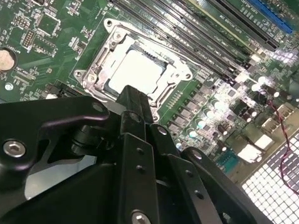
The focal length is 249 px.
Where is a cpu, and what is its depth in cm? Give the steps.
Position in the image: (136, 73)
Endpoints: (119, 66), (154, 89)
Size in pixels = √((154 − 119)² + (89 − 66)²) = 42 px
True size ≈ 4.3 cm
Distance = focal length × true size ÷ size in pixels = 249 × 4.3 ÷ 42 = 25.5 cm
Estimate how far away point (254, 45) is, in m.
0.24
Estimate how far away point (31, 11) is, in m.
0.22
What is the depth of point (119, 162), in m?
0.09
